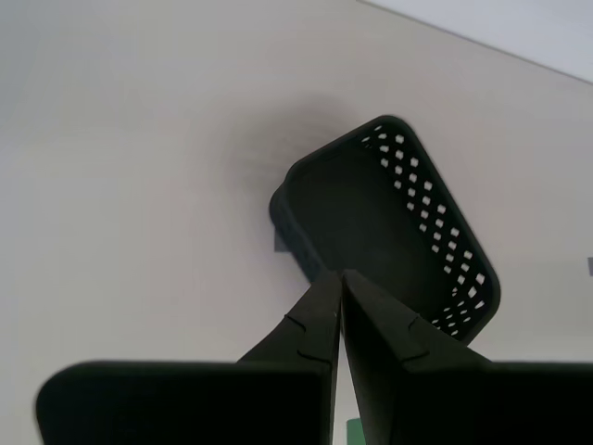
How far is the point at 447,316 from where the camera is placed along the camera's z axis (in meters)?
0.332

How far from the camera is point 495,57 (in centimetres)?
42.9

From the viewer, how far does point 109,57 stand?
0.264m

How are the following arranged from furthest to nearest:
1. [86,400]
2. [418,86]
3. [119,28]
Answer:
[418,86] → [119,28] → [86,400]

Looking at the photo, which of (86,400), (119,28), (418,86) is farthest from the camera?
(418,86)

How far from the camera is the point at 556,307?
0.404 metres

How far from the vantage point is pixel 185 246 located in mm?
271

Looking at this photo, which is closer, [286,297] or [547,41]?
[286,297]

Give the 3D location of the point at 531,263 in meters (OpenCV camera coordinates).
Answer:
(0.252, 0.042, 0.401)

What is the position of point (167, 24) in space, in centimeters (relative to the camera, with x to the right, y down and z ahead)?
(-10.8, -15.8, 28.4)

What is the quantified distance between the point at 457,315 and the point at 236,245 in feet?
0.671

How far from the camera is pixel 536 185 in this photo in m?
0.424

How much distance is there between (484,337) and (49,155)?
15.69 inches

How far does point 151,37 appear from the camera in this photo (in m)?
0.278

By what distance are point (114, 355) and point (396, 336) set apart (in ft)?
0.759

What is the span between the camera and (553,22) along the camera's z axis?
16.20 inches

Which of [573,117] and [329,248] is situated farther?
[573,117]

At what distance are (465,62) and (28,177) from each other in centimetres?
43.0

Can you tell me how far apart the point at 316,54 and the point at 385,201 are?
151 millimetres

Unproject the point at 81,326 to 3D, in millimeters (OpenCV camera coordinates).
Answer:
(-144, 65, 232)

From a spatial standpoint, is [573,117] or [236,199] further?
[573,117]

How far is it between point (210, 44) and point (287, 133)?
0.096 meters

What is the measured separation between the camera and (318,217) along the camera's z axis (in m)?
0.313
